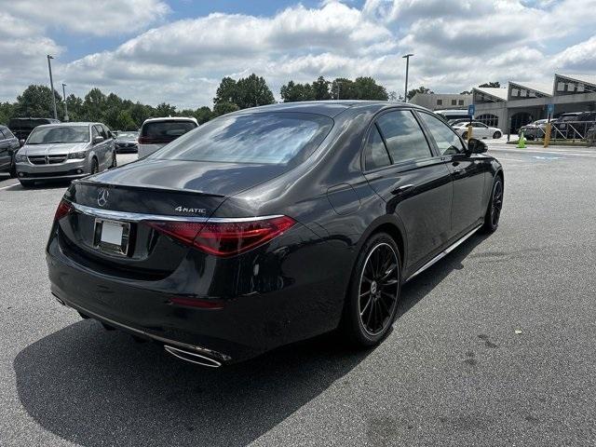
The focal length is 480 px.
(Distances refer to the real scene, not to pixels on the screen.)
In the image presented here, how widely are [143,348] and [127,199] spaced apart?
1189 millimetres

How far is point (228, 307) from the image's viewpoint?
2252 mm

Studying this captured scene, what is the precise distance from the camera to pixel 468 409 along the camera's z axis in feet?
8.21

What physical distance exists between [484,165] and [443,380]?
3.15m

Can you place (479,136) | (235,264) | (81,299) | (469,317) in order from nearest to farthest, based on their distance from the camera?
(235,264), (81,299), (469,317), (479,136)

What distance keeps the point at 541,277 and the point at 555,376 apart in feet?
6.29

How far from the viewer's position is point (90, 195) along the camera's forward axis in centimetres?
274

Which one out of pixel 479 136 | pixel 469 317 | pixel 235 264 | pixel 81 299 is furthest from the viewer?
pixel 479 136

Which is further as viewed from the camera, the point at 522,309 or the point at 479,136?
the point at 479,136

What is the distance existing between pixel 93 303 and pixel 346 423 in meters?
1.51

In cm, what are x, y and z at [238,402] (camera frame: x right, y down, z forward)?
(-32, 98, 261)

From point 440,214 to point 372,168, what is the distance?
1.14 m

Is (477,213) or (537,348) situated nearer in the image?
(537,348)

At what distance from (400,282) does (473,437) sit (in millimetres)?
1286

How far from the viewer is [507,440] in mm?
2262

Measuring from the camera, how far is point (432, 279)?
4461 millimetres

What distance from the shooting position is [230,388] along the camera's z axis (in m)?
2.74

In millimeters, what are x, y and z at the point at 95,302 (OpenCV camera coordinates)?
(-1118, 434, 2623)

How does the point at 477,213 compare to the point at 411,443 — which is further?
the point at 477,213

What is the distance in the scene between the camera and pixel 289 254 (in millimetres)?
2396

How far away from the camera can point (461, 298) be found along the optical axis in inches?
158

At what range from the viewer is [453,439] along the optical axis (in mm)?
2279

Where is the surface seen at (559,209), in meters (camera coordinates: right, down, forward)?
(4.25, -0.23, 7.74)
